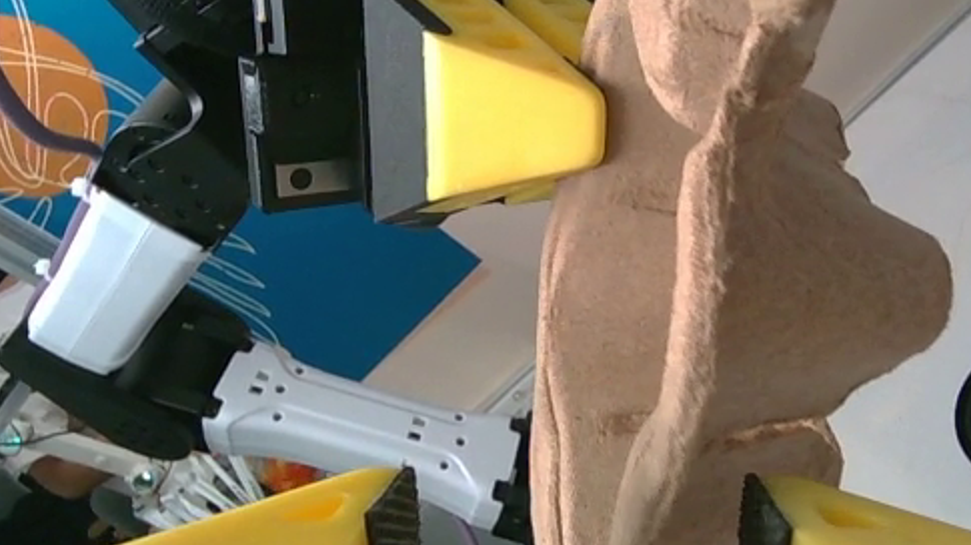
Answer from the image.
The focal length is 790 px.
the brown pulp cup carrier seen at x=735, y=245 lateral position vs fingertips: 16 millimetres to the right
